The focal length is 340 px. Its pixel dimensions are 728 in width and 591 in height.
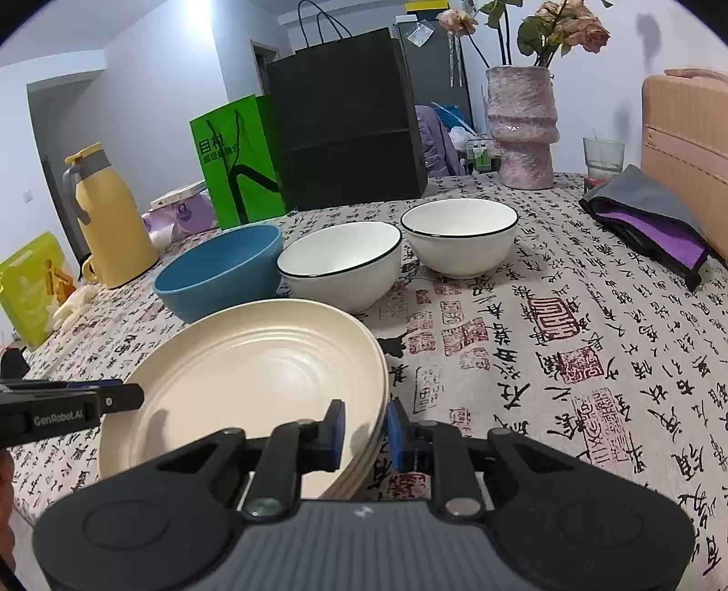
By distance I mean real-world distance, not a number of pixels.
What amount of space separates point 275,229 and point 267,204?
369mm

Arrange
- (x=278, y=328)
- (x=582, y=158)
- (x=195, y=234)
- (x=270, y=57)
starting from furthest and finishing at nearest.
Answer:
(x=270, y=57) > (x=582, y=158) > (x=195, y=234) > (x=278, y=328)

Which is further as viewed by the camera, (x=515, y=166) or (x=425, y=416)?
(x=515, y=166)

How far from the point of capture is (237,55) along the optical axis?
227.8cm

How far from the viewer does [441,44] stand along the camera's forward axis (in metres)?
2.138

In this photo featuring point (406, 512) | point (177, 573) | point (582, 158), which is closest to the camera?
point (177, 573)

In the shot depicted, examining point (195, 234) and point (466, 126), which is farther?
point (466, 126)

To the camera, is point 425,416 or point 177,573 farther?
point 425,416

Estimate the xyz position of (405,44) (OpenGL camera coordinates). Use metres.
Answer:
(0.361, 2.522, -2.202)

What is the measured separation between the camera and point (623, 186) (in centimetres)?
33.2

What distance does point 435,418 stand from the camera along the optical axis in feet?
0.642

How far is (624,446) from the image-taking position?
0.477ft

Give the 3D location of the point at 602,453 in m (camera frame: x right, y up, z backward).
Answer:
(0.136, -0.071, -0.148)

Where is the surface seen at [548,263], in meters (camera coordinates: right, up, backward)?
(0.196, 0.069, -0.319)

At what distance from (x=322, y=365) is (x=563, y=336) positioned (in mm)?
183

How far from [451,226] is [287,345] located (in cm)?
23.2

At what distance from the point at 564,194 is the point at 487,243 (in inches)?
15.64

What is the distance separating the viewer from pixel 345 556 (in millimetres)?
43

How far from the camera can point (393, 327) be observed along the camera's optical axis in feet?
0.928

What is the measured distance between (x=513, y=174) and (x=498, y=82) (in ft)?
0.601

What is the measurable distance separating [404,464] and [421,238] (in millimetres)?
232

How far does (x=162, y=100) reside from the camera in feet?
7.157

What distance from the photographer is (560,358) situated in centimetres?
21.5
